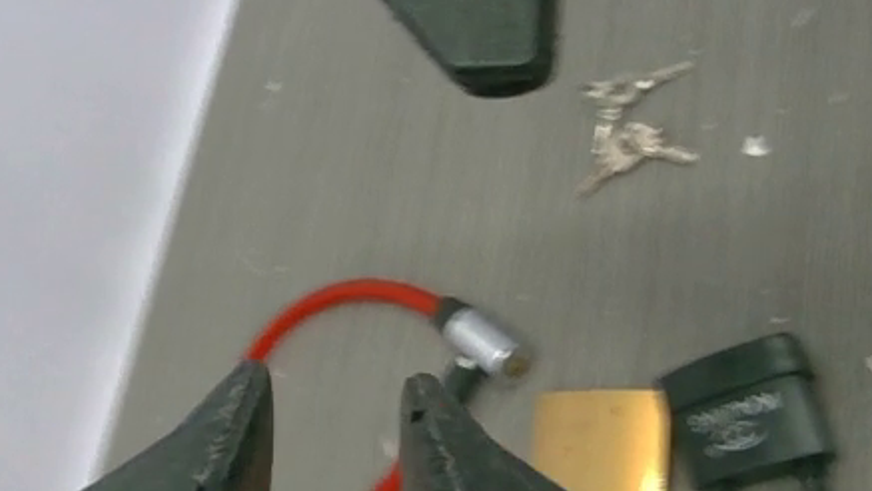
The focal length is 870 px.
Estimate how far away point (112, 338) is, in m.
0.75
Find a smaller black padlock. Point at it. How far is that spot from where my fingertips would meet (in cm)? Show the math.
Where the fingertips would meet: at (328, 388), depth ~ 14.9 cm
Smaller black padlock: at (751, 434), depth ~ 31.8 cm
Ahead = object depth - fingertip depth = 31.8 - 14.9 = 16.9 cm
Right of the fingertips ~ 15.4 cm
Down from the fingertips ~ 3.7 cm
Total distance = sqrt(ahead**2 + right**2 + down**2) = sqrt(16.9**2 + 15.4**2 + 3.7**2) = 23.2 cm
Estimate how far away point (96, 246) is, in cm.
74.5
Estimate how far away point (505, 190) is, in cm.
48.5
